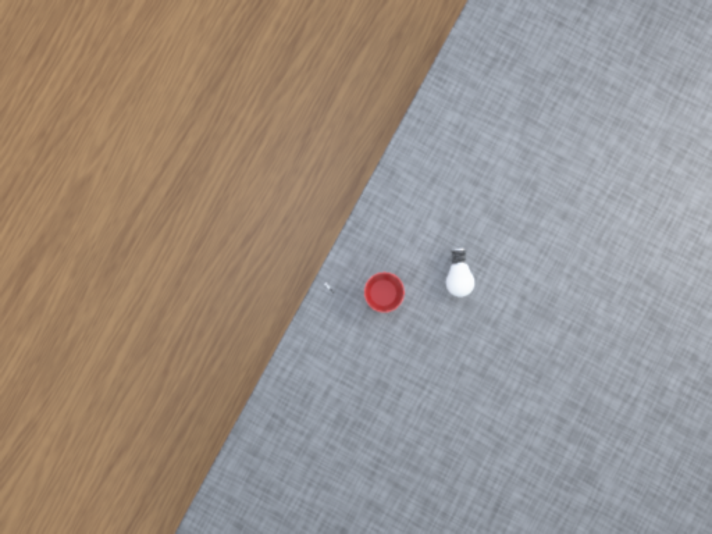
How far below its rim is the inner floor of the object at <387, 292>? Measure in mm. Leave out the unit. 42
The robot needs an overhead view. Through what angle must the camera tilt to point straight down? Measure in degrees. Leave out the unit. 4
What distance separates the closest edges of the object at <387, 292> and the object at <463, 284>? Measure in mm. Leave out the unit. 72
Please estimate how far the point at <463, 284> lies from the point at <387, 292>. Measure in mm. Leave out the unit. 127
